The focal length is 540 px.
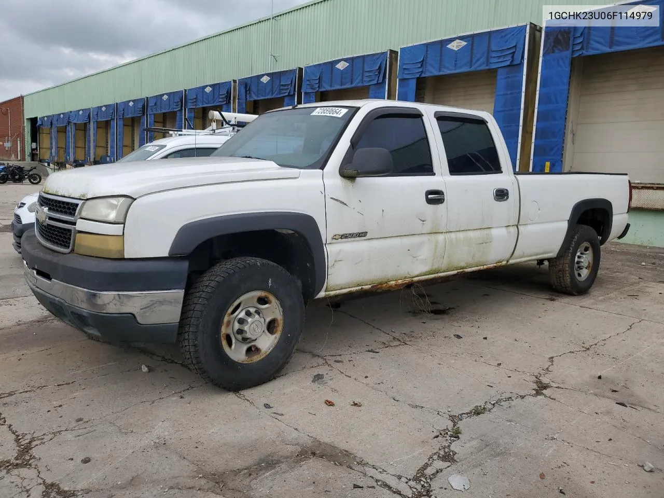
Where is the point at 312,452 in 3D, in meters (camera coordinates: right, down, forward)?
(-0.10, 1.04, 2.79)

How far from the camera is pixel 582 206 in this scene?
5.95 meters

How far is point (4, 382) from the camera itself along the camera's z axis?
11.8ft

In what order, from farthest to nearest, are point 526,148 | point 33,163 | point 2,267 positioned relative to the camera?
point 33,163, point 526,148, point 2,267

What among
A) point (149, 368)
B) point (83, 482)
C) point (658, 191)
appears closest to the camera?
point (83, 482)

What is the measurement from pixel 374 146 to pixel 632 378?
254 cm

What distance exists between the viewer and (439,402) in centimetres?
341

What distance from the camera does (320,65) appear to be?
18.1 metres

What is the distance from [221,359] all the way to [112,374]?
99cm

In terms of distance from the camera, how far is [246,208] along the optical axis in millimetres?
3297

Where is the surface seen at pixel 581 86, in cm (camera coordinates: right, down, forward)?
(579, -376, 1260)

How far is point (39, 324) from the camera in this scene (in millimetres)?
4883

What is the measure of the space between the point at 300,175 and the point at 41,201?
1.77 m

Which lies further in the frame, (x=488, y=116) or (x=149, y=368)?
(x=488, y=116)

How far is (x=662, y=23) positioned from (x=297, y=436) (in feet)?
36.6

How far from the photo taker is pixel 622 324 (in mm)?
5223

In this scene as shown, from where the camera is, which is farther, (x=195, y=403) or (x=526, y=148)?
(x=526, y=148)

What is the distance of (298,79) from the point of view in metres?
19.3

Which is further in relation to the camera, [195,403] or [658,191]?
[658,191]

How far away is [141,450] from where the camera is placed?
277cm

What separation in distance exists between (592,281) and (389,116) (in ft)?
12.0

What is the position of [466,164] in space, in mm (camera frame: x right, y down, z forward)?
(1197, -754, 4828)

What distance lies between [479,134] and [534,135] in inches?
327
